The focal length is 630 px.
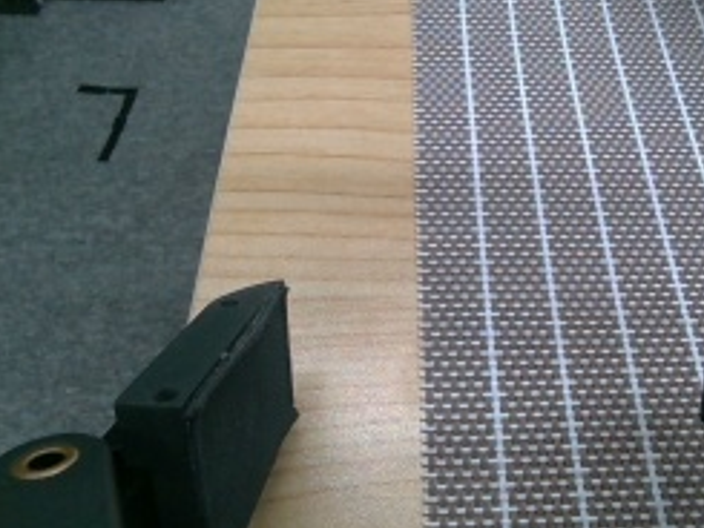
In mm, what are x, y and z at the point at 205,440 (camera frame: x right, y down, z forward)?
(-15, 19, 68)

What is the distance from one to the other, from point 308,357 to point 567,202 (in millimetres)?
63

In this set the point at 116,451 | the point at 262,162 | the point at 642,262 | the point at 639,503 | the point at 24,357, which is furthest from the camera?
the point at 24,357

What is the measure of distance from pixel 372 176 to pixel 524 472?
2.74 inches

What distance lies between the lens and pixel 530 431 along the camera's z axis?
0.10m

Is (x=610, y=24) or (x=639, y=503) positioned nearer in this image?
(x=639, y=503)

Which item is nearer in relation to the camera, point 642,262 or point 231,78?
point 642,262

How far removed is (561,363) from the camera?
111 millimetres

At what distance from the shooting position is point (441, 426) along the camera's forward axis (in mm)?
107

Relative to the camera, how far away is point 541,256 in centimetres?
12.3

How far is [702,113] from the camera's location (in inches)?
5.49

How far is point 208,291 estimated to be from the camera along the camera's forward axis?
0.13 m

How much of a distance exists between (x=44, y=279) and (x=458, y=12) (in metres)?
0.90

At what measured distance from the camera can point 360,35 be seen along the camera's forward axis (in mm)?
161

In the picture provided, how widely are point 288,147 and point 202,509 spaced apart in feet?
0.30

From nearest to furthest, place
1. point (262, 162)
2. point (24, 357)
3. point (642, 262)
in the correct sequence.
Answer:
point (642, 262) → point (262, 162) → point (24, 357)

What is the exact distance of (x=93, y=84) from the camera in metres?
1.14

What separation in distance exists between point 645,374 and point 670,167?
5.1 centimetres

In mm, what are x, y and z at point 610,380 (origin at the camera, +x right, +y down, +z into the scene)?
(47, 21, 108)

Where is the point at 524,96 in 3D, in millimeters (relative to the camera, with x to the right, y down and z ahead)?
(41, -40, 146)

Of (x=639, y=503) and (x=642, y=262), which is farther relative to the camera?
(x=642, y=262)

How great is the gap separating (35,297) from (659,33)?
92.3 centimetres

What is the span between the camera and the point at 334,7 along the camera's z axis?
0.17m
